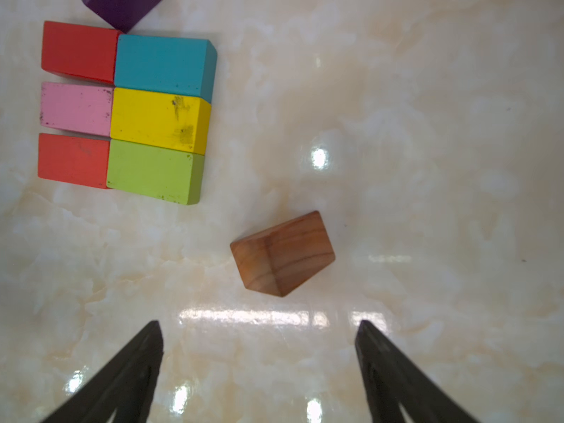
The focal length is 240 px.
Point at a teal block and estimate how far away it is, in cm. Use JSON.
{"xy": [159, 63], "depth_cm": 14.1}
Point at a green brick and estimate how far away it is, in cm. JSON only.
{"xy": [157, 172], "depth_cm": 14.7}
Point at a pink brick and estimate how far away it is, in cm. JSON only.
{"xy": [74, 106], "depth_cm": 15.7}
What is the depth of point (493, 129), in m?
0.120
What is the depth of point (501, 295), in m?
0.124
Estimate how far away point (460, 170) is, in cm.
12.4
